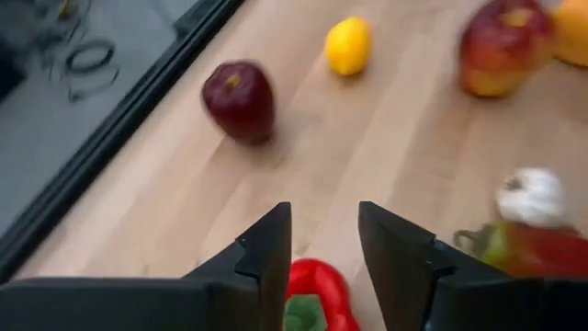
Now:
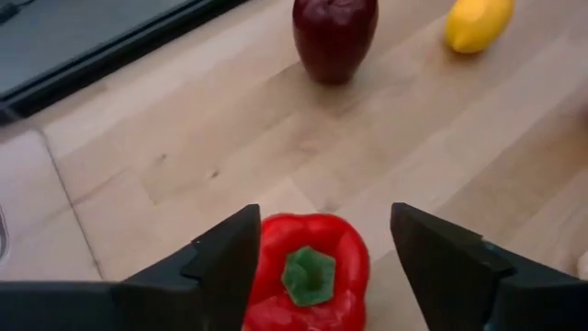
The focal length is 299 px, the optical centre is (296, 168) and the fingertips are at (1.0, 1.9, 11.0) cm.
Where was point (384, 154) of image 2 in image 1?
[325, 183]
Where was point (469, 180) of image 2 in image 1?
[397, 174]
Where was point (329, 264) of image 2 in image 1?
[314, 300]
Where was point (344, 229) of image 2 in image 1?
[315, 267]
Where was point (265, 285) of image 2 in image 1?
out of view
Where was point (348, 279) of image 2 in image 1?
[334, 306]
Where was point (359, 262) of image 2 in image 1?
[338, 289]
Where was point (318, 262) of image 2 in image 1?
[305, 304]
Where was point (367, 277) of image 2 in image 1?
[348, 298]
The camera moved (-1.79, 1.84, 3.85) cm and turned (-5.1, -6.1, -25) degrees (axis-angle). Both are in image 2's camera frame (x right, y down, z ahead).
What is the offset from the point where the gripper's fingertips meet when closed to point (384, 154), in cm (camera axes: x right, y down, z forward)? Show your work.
Same point in image 1: (325, 183)
Lens distortion: small
With the camera's turn undone = (325, 183) rotated by (5.1, 6.1, 25) degrees = (353, 175)
Disparity in x = 353 - 384 = -31 px
Pixels from centre = 353 - 296 = 57 px
Depth = (focal length × move right - pixels from centre × move ahead) / disparity = (299 × (-1.79) - 57 × 3.85) / (-31) = (-535.21 - 219.45) / (-31) = -754.66 / (-31) = 24.3 cm
Right of the camera = (x - centre x) × depth / focal length = (384 - 296) × 24.3 / 299 = 7.2 cm
Down from the camera = (y - centre y) × depth / focal length = (154 - 168) × 24.3 / 299 = -1.1 cm
Offset = (right, down, depth) - fingertips = (7.2, -1.1, 24.3) - (1.0, 1.9, 11.0) = (6.2, -3.0, 13.3) cm
Would the fingertips close on that exact spot? no
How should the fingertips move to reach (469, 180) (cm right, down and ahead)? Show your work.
Same point in image 1: (397, 174)
Lens distortion: small
With the camera's turn undone = (397, 174) rotated by (5.1, 6.1, 25) degrees = (426, 199)
Disparity in x = 426 - 469 = -43 px
Pixels from centre = 426 - 296 = 130 px
Depth = (focal length × move right - pixels from centre × move ahead) / disparity = (299 × (-1.79) - 130 × 3.85) / (-43) = (-535.21 - 500.5) / (-43) = -1035.71 / (-43) = 24.1 cm
Right of the camera ≈ 14.1 cm
Down from the camera ≈ 1.0 cm
Offset = (right, down, depth) - fingertips = (14.1, 1.0, 24.1) - (1.0, 1.9, 11.0) = (13.1, -0.9, 13.1) cm
Would the fingertips close on that exact spot? no
